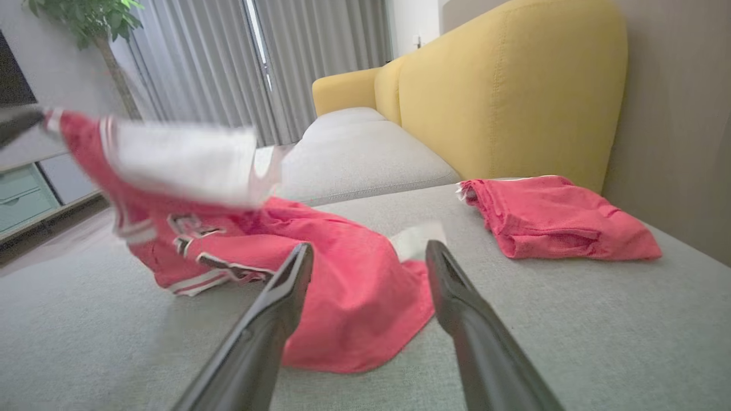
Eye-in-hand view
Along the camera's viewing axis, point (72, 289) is 35 cm out.
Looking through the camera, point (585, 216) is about 28 cm away.
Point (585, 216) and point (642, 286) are 8 cm apart.
